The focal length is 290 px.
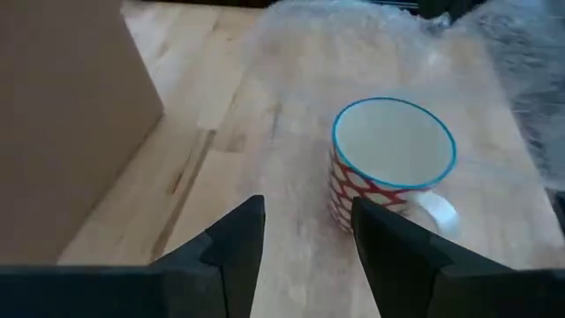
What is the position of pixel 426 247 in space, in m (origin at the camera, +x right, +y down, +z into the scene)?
(0.033, 0.020, 0.067)

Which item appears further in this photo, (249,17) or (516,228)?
(249,17)

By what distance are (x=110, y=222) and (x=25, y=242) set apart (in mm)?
63

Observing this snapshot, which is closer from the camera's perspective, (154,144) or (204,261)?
(204,261)

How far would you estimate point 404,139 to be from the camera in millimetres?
208

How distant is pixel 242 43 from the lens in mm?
448

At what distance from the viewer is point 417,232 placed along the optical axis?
0.075m

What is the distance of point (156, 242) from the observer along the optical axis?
0.257 m

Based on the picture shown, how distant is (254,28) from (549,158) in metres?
0.438

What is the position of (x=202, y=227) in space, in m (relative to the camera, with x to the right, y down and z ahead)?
(-0.077, 0.061, 0.266)

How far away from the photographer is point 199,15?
0.503 m

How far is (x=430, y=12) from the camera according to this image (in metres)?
0.493

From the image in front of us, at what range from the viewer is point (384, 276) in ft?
0.266

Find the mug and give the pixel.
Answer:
(387, 163)

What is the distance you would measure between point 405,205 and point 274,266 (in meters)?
0.122

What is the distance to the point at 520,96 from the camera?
0.376 meters

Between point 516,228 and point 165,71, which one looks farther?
point 165,71

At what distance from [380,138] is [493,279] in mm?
175
